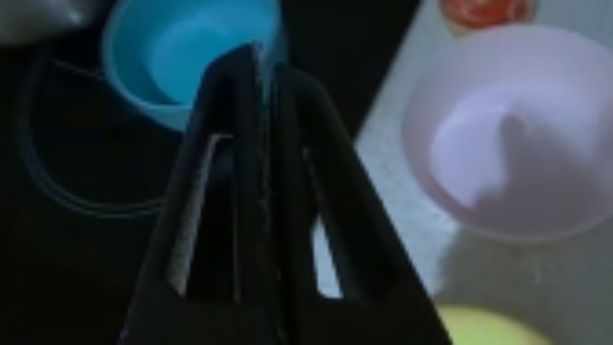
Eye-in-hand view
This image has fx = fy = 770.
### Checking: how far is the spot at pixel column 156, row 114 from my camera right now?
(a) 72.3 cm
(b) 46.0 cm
(b) 46.0 cm

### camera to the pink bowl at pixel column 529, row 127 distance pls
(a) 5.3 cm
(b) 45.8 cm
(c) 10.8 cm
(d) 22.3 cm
(b) 45.8 cm

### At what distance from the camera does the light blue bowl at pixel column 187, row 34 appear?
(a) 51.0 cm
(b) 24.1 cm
(a) 51.0 cm

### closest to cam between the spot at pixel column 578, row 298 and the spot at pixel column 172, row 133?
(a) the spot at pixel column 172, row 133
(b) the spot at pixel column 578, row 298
(b) the spot at pixel column 578, row 298

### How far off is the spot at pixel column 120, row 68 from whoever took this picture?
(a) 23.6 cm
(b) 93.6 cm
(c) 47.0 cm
(c) 47.0 cm

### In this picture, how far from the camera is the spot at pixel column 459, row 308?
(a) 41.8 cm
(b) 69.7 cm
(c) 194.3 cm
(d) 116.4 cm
(a) 41.8 cm

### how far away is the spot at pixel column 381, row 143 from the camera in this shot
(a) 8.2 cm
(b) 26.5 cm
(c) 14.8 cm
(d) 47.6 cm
(d) 47.6 cm

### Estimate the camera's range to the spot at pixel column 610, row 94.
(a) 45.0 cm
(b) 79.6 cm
(a) 45.0 cm

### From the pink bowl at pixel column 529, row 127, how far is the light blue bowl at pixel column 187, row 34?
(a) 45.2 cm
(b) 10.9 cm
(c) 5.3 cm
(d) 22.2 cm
(d) 22.2 cm

